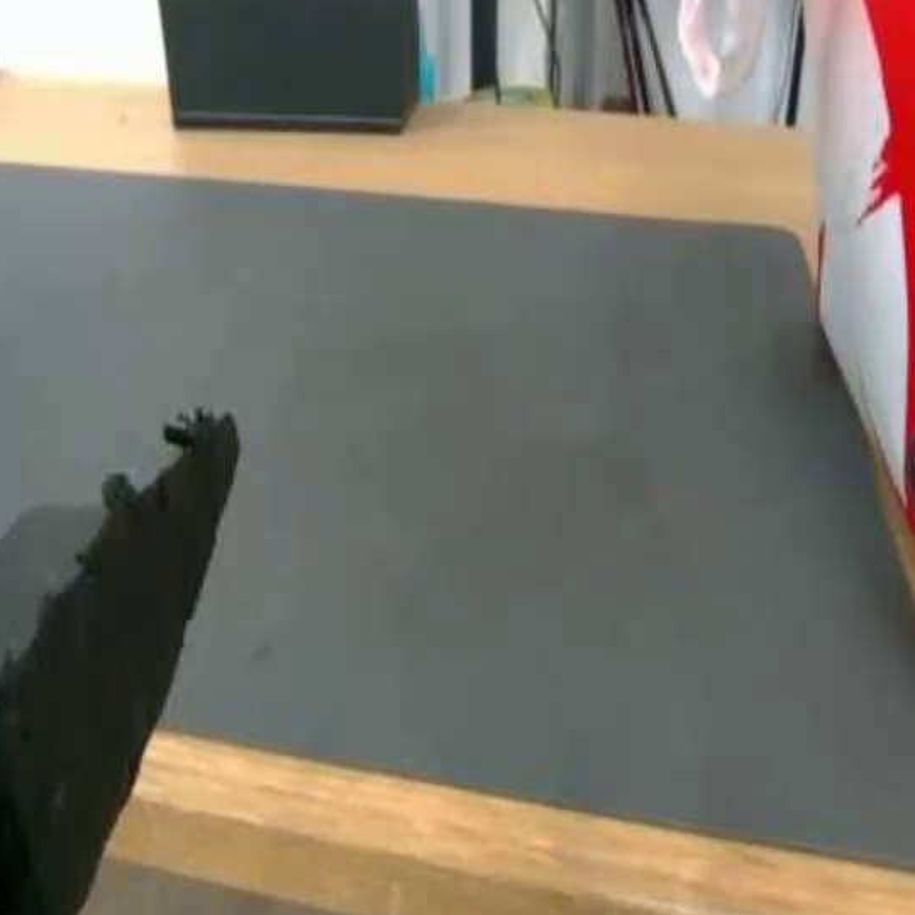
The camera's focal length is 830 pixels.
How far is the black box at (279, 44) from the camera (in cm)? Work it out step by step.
Physical span ~ 21.2 cm
Endpoints: (166, 43), (418, 47)
Span in pixels = sqrt((418 - 166)**2 + (47 - 43)**2) = 252 px
Distance = focal length * physical span / span in pixels = 830 * 21.2 / 252 = 69.8 cm
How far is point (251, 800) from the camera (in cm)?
23.1
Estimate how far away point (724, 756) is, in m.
0.243
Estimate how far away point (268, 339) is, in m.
0.419
